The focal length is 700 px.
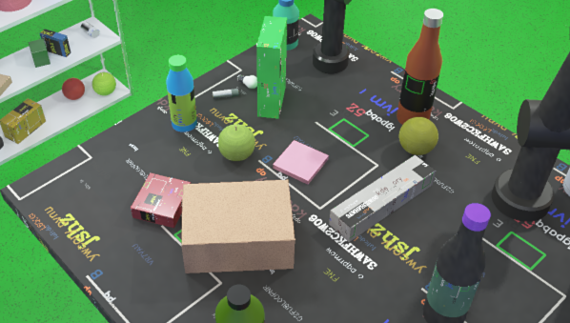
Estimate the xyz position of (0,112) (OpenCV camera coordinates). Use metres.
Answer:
(-0.978, -0.167, 2.363)

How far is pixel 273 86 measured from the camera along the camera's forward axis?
1.27 m

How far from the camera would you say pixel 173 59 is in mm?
1203

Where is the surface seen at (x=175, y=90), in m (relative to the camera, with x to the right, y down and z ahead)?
(-0.191, -0.125, 1.220)

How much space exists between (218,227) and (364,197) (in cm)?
24.9

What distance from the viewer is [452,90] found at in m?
2.48

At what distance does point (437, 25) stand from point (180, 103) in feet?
1.50

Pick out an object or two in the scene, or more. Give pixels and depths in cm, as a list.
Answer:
- ball [418,135]: 121.7 cm
- tile [300,162]: 123.3 cm
- box [381,198]: 114.5 cm
- bottle [421,70]: 121.5 cm

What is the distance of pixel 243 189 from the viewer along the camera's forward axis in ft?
3.62

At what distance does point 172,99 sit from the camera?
1.24 m

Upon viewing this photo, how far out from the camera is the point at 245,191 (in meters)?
1.10

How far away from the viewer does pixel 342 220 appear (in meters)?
1.11

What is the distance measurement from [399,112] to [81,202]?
0.59 meters

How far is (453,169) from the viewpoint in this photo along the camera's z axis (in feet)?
4.08
